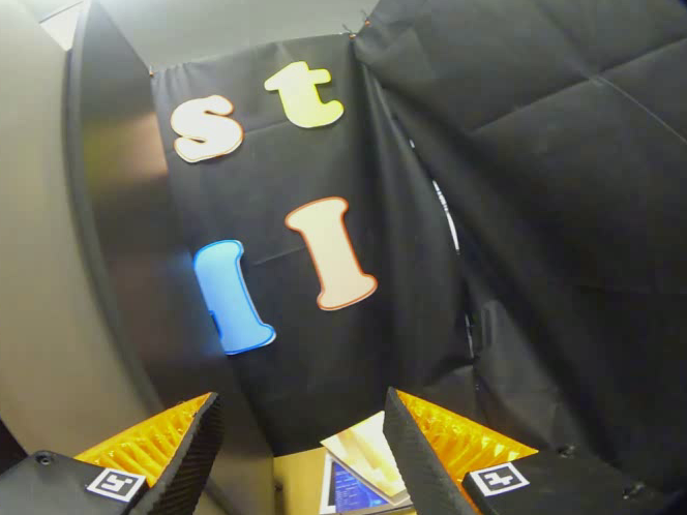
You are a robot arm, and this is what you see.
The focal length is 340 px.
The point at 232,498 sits 278 mm from the camera.
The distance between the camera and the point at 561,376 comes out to 586 mm.
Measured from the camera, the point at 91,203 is 230 mm away.
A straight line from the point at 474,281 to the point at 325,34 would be 1116 mm long.
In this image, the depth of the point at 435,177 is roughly 842 mm.
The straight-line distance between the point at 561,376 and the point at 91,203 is 888 mm.
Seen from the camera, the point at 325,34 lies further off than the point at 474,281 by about 159 mm.
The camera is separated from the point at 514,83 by 478 mm.
